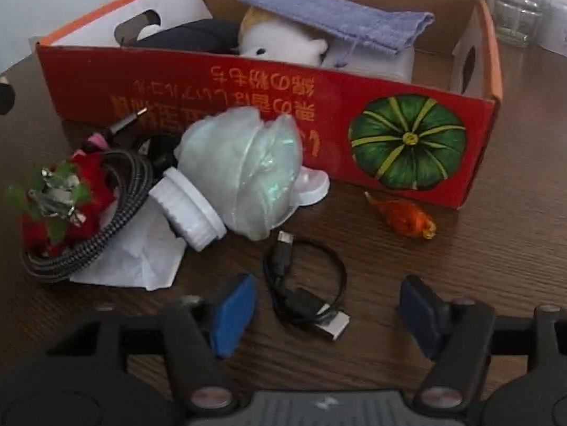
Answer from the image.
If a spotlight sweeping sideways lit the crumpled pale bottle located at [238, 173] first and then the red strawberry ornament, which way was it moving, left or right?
left
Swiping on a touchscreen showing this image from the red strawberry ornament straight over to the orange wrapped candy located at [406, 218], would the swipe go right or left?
right
